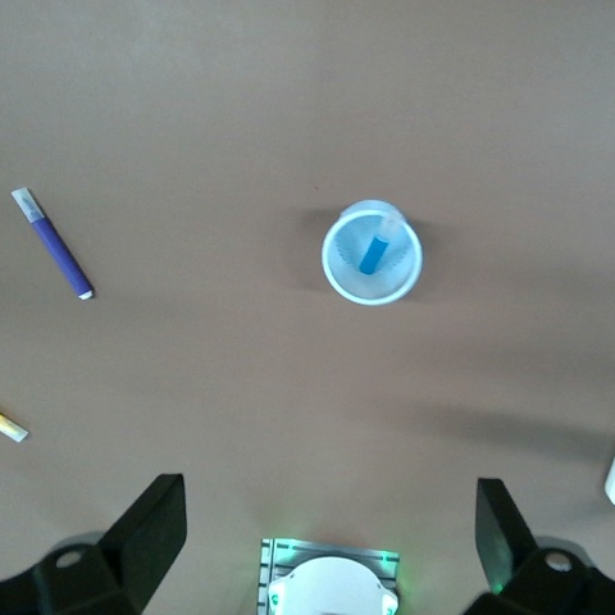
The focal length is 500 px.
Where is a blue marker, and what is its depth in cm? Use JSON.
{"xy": [22, 195], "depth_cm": 53.2}
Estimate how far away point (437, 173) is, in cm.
52.1
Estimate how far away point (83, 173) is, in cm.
52.8
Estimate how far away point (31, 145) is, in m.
0.519
